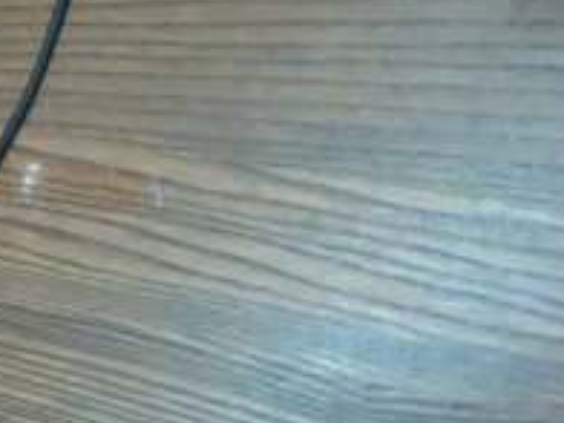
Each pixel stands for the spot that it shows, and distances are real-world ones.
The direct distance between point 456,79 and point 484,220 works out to 5.4 cm.
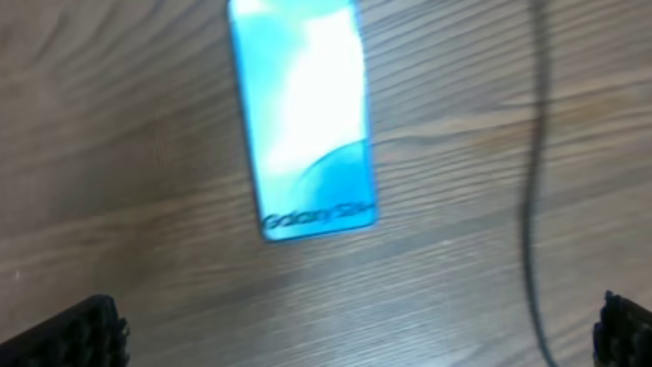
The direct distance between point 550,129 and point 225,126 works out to 22.0 cm.
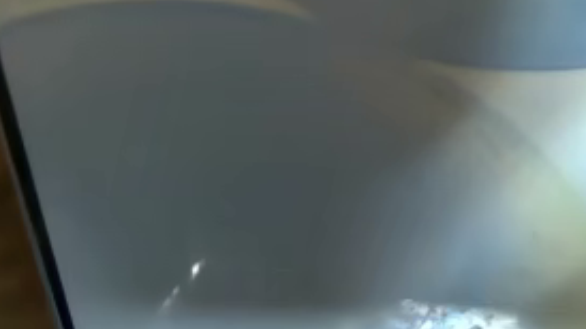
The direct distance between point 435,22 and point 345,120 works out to 1.2 cm.
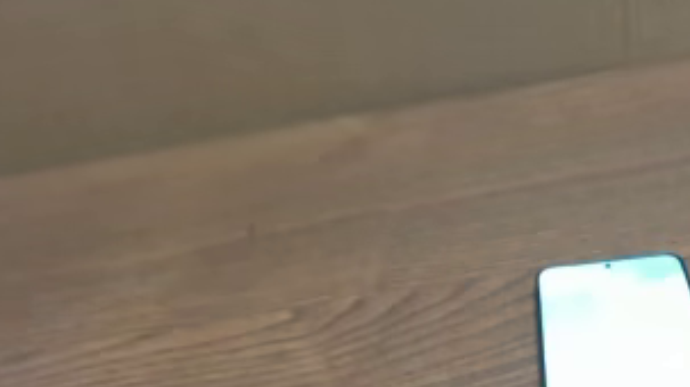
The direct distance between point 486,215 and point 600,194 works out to 7.2 cm.
